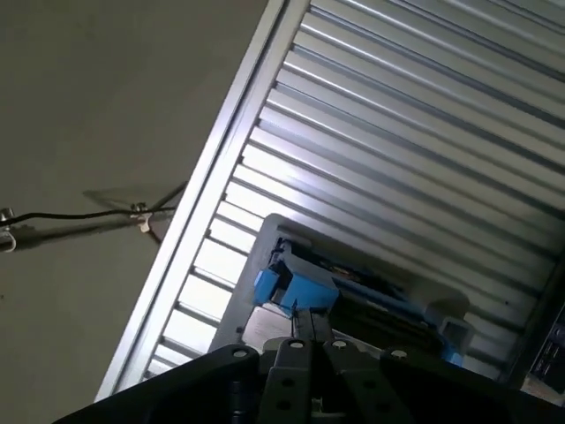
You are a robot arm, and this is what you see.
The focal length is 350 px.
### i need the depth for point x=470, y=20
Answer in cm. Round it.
Approx. 33 cm

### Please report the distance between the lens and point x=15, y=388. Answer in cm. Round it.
Approx. 121 cm

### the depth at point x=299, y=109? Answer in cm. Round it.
Approx. 34 cm

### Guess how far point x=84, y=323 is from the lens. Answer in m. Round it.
Approx. 1.19 m

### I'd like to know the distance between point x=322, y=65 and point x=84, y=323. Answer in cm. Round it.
Approx. 124 cm

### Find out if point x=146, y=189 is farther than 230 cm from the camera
Nope

